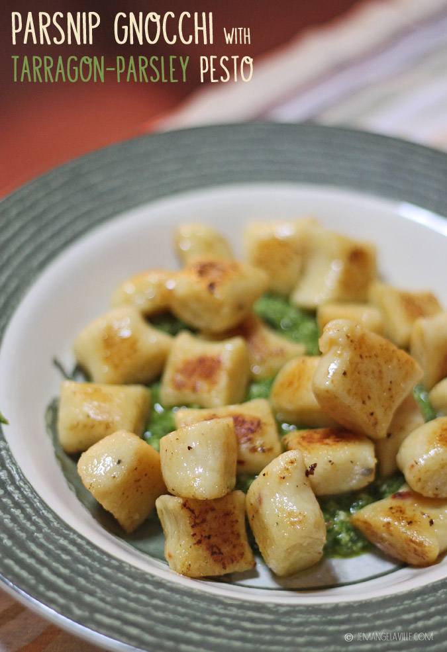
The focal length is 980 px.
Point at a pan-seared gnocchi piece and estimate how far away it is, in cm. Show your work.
Pixel: (286, 516)
Endpoints: (278, 457), (294, 572)
Size in the image = √((294 − 278)² + (572 − 457)²) = 116 px
Actual size ≈ 3.0 cm
Depth = focal length × actual size / size in the image = 980 × 3.0 / 116 = 25.3 cm
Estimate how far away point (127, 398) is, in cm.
29.2
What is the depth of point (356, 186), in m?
0.358
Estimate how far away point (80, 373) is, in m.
0.316
